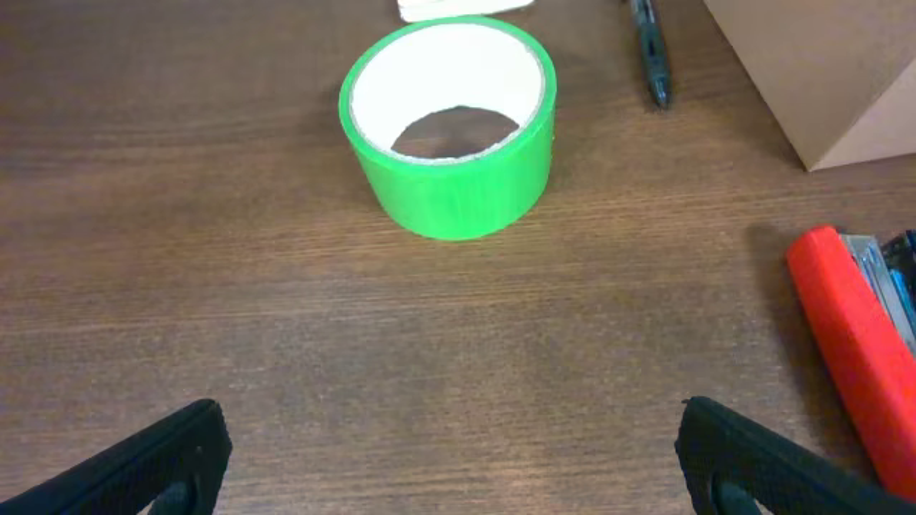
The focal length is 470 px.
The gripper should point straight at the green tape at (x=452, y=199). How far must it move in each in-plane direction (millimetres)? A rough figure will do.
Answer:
left 2 mm and up 12 mm
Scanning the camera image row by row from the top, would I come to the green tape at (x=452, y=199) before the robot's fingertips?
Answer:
yes
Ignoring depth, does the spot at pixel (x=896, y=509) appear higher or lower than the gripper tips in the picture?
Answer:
lower
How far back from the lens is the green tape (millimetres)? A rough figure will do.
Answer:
184 mm
